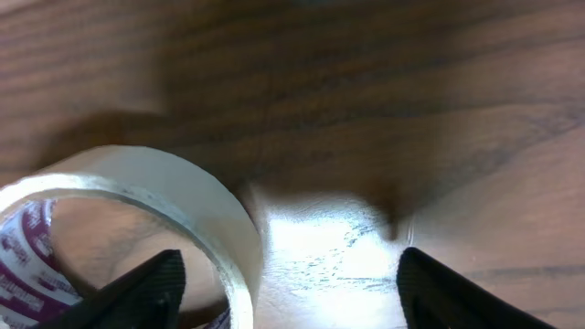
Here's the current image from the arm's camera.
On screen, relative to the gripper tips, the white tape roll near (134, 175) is higher.
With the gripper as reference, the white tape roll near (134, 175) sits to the left.
